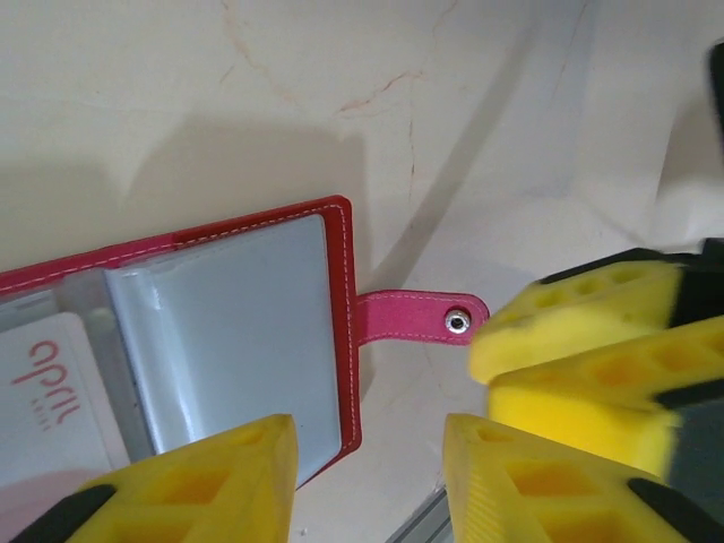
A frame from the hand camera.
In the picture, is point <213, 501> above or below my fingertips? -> Below.
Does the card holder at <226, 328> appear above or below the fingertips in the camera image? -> Above.
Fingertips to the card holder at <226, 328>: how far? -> 5.0 centimetres.
